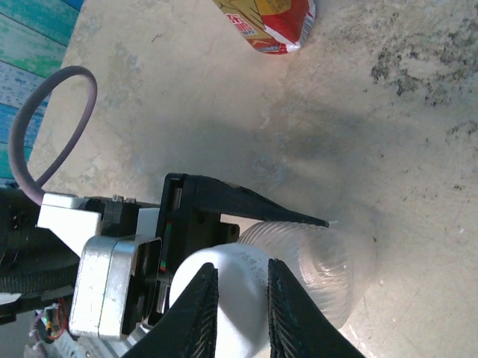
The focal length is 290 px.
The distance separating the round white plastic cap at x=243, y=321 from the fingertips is 13 mm.
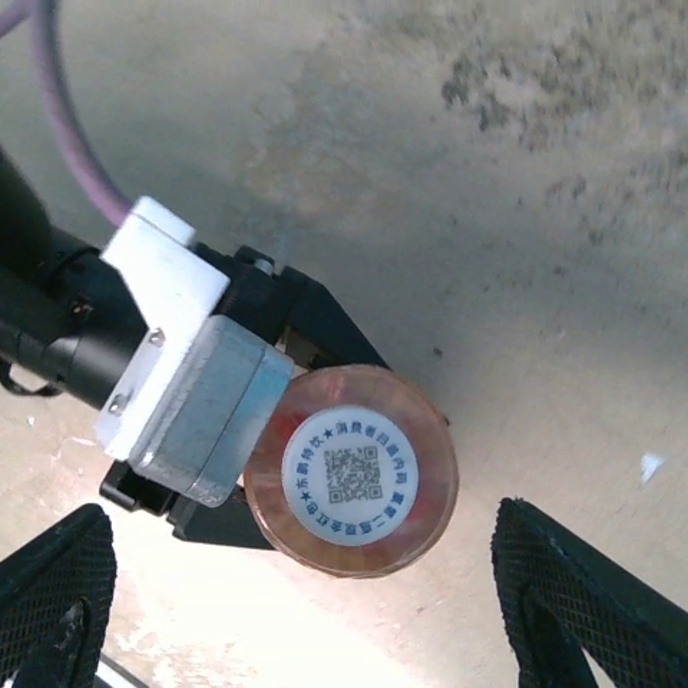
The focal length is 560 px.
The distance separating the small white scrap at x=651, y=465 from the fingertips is 253 mm.
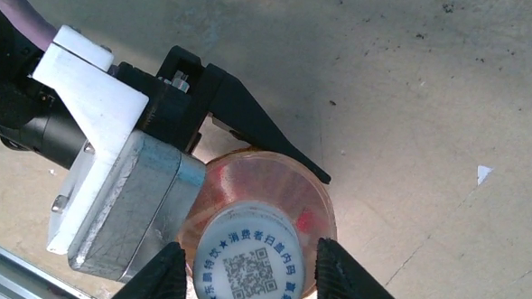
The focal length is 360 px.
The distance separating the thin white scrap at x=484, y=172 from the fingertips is 229 mm.
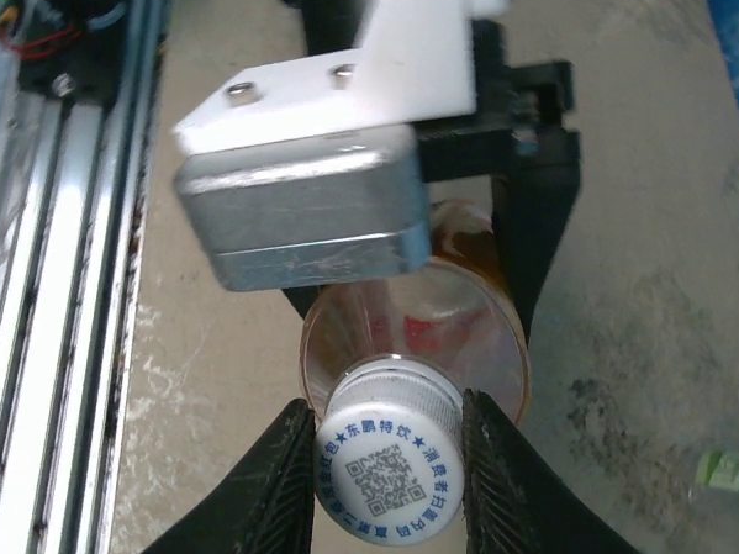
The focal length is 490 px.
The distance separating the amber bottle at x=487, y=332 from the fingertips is 43 mm.
